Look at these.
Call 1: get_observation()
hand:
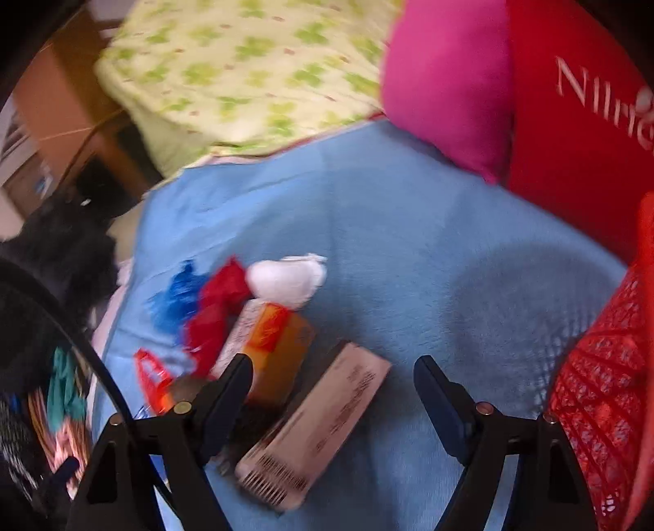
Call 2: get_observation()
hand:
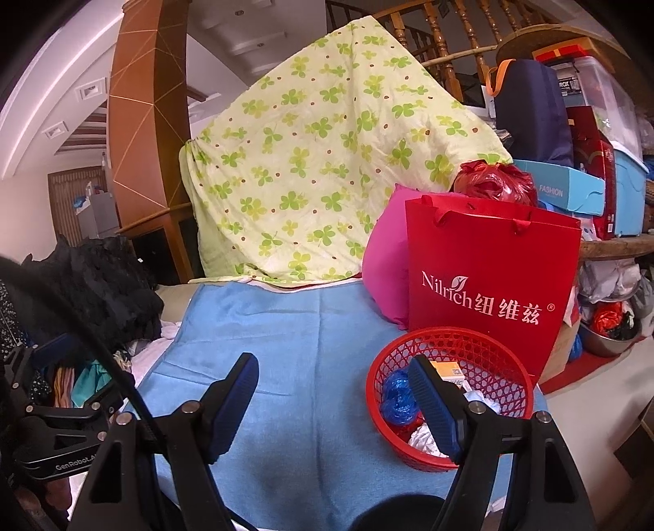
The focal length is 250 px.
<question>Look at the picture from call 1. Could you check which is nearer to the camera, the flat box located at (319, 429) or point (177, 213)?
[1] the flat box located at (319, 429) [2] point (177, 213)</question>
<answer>1</answer>
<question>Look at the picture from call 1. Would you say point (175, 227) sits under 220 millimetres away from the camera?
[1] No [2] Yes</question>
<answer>1</answer>
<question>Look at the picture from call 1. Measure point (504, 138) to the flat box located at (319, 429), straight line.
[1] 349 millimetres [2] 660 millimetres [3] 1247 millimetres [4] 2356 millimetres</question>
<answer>1</answer>
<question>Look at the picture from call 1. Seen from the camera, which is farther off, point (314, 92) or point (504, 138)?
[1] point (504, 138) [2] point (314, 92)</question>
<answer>2</answer>
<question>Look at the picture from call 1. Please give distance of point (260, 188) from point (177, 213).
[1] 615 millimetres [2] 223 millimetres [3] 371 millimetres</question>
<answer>2</answer>
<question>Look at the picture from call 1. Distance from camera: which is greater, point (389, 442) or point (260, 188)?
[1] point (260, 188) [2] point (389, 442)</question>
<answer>1</answer>
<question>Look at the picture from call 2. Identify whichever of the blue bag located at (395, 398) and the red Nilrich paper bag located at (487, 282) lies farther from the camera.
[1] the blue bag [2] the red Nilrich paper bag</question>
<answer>2</answer>
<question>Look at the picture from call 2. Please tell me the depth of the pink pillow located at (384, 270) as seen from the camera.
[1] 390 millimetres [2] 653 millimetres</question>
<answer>2</answer>
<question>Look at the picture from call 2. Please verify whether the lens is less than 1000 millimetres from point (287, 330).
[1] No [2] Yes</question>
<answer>2</answer>
